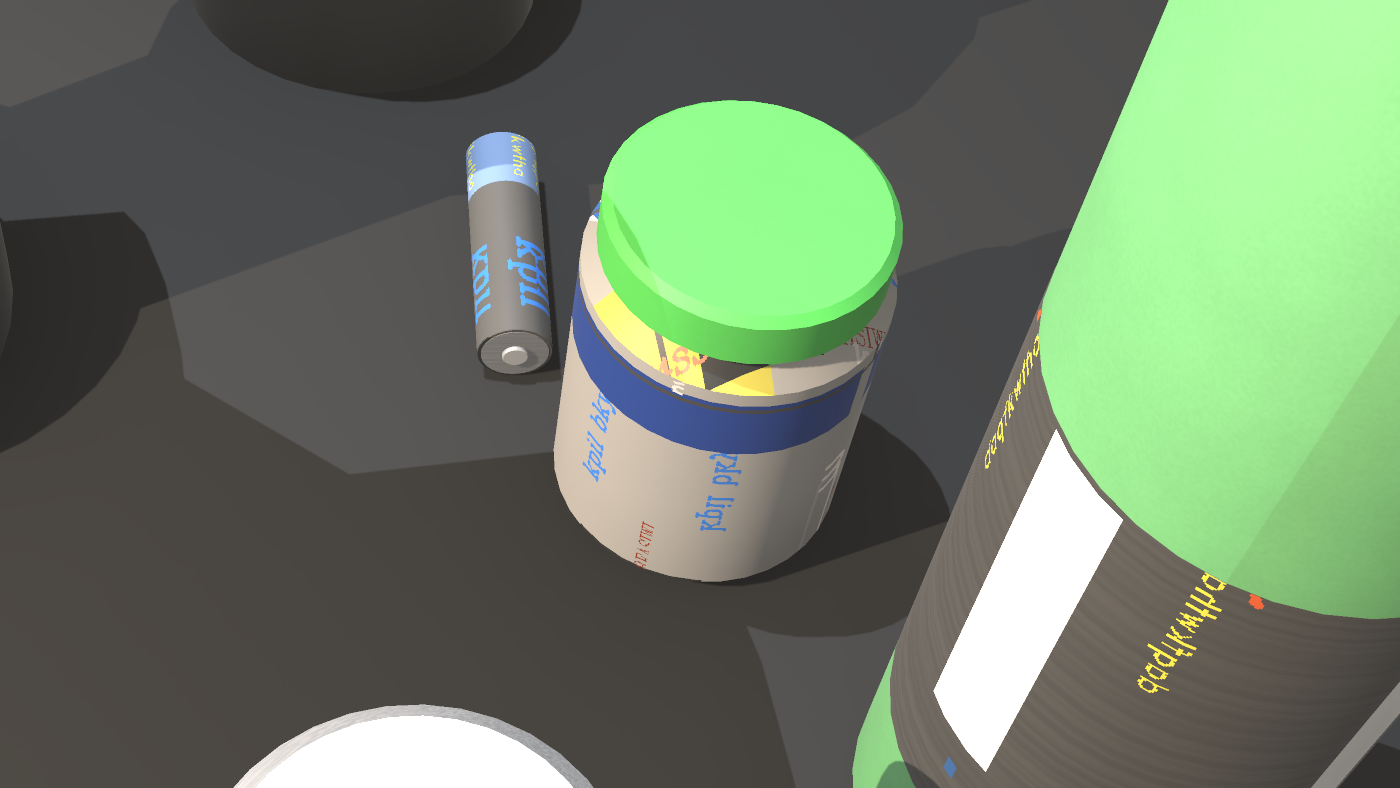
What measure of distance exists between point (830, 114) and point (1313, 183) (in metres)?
0.329

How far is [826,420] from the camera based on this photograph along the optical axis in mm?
433

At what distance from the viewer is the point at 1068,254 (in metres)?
0.321

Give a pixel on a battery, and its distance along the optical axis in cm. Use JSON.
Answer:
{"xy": [508, 255], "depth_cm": 50.5}

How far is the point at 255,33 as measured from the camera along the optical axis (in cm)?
54.7

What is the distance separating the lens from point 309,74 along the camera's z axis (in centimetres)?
55.1

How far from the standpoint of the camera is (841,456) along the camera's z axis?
460 millimetres

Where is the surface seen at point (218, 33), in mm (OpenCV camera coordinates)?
(-130, -98, 559)

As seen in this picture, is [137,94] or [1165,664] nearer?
[1165,664]

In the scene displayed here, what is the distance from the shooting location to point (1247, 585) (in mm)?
306

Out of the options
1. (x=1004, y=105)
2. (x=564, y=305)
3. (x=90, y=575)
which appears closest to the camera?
(x=90, y=575)

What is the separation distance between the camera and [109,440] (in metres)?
0.480

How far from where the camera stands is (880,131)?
57.4 centimetres

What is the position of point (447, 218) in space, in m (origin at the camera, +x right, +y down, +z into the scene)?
(-0.065, -0.045, 0.534)

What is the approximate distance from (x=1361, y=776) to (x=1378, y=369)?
9.22 inches

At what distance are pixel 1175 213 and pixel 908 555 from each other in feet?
0.729

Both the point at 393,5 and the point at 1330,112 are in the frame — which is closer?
the point at 1330,112

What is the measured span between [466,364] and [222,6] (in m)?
0.126
